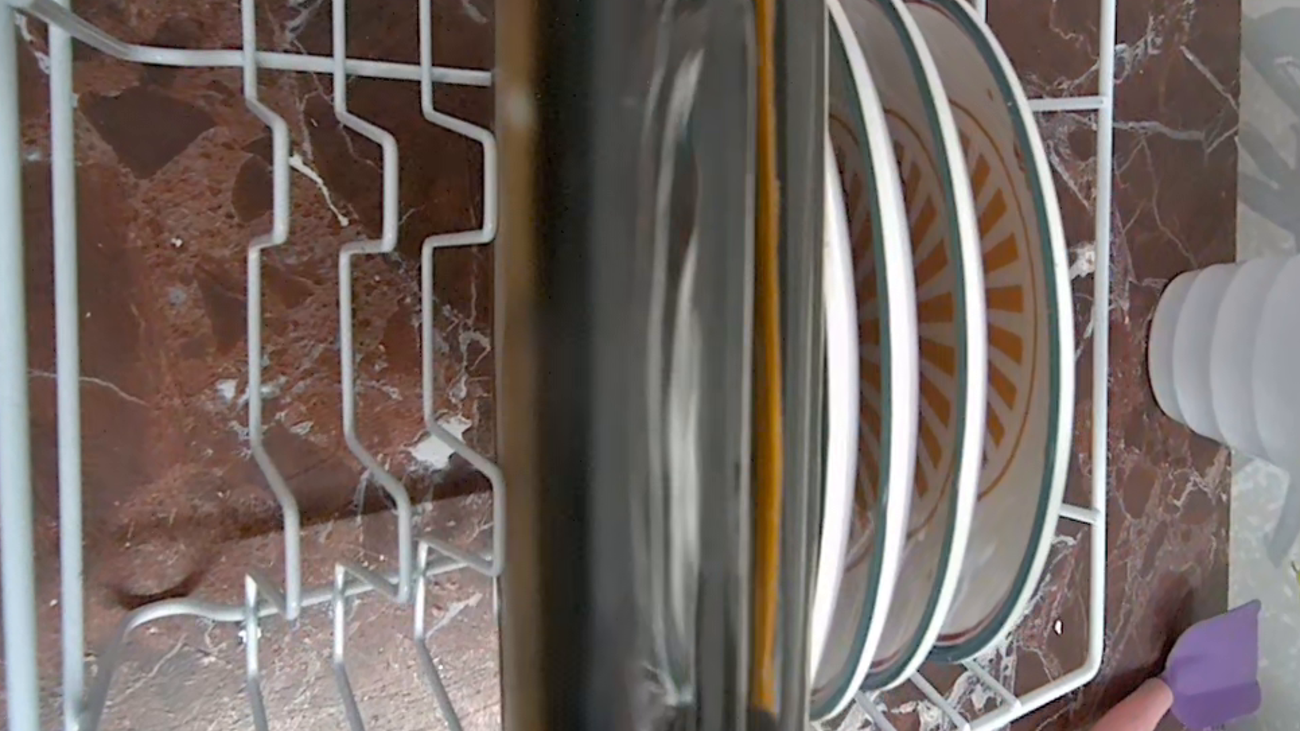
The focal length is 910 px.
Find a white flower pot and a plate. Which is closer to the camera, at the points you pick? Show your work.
White flower pot: pixel (1258, 325), depth ~ 50.0 cm
Plate: pixel (997, 133), depth ~ 21.0 cm
Depths: 21.0 < 50.0
Closer: plate
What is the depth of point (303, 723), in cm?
29.3
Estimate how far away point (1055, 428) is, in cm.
20.4
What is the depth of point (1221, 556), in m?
0.627
